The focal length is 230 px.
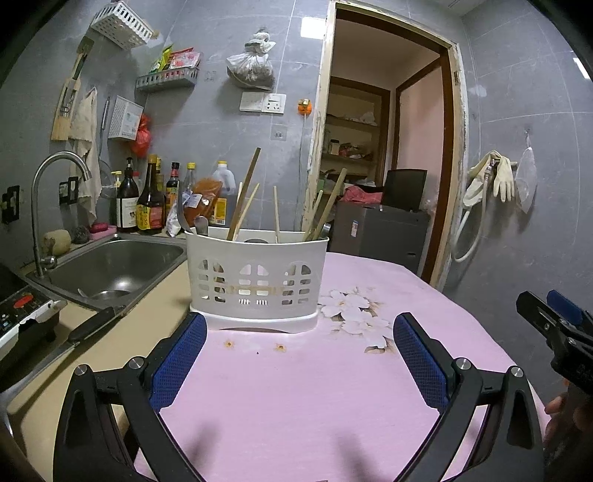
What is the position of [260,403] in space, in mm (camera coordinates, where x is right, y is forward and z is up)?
(-35, 175, -143)

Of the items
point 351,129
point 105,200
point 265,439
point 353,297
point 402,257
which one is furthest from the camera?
point 351,129

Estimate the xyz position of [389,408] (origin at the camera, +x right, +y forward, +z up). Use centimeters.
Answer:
(9.1, 17.4, -15.8)

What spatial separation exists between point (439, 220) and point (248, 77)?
108.3 cm

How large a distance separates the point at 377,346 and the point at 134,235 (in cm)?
73.6

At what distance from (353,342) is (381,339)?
0.143 ft

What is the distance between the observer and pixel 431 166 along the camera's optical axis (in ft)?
4.18

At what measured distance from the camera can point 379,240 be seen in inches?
50.79

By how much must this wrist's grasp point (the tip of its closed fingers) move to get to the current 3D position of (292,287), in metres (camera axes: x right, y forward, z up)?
(-0.007, 0.152, -0.012)

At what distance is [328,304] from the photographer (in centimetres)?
38.1

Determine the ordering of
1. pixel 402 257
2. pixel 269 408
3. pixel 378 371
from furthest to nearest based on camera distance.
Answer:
pixel 402 257 → pixel 378 371 → pixel 269 408

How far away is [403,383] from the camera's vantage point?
0.678 feet

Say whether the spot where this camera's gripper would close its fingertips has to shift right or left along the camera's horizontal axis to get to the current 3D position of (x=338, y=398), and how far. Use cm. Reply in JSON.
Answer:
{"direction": "right", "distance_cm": 4.1}

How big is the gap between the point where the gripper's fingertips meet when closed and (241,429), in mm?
125

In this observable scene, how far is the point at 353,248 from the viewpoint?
1.37 m

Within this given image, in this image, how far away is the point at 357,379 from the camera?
216 mm

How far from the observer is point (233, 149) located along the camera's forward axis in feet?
2.55

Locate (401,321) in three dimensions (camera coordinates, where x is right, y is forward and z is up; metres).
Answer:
(0.051, 0.100, -0.035)

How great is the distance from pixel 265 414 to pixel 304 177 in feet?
2.60

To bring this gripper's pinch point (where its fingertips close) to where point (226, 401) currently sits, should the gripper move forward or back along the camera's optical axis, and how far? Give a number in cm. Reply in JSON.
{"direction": "forward", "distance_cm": 4.0}

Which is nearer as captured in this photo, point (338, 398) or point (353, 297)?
point (338, 398)

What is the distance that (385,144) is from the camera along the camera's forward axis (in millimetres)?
1908

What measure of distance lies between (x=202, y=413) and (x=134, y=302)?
8.54 inches

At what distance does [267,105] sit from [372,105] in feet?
5.79

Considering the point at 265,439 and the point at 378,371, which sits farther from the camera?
the point at 378,371

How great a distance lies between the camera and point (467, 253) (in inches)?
33.68

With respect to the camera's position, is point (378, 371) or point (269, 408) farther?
point (378, 371)
